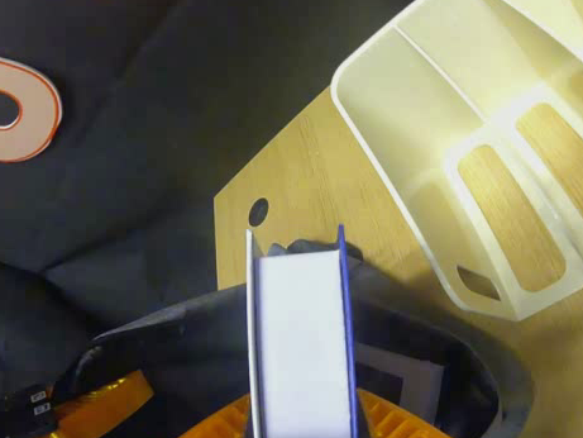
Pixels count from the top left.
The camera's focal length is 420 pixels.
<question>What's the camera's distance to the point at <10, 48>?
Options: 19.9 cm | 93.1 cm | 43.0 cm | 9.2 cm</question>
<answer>43.0 cm</answer>
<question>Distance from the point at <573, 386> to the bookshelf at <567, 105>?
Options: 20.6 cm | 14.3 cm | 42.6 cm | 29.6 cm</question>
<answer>29.6 cm</answer>
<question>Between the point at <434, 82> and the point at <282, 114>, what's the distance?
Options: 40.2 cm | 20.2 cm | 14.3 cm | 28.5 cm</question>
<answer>40.2 cm</answer>
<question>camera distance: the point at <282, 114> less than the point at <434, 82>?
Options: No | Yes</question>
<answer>No</answer>
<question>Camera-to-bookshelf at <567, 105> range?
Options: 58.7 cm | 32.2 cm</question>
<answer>32.2 cm</answer>
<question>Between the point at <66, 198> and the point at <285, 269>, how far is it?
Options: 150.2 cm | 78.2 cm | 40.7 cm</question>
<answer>78.2 cm</answer>
